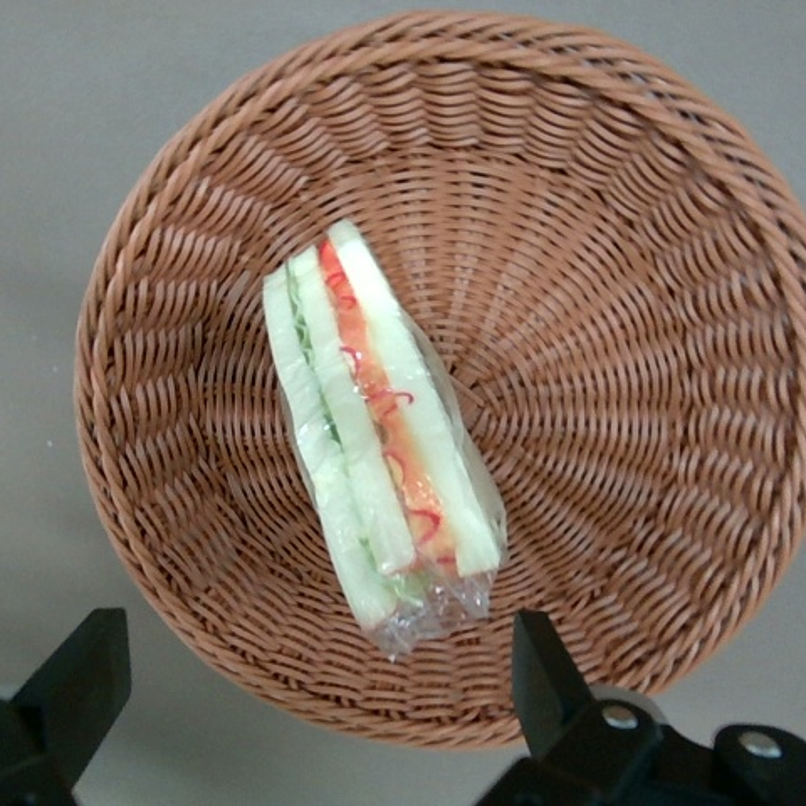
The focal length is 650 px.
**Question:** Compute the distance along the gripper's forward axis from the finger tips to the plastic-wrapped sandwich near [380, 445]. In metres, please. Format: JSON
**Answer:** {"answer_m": 0.047}

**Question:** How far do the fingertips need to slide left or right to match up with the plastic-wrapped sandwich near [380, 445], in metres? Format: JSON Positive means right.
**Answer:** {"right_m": 0.014}

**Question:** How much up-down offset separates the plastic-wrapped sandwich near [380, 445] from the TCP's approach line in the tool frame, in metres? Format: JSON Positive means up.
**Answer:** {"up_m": 0.035}

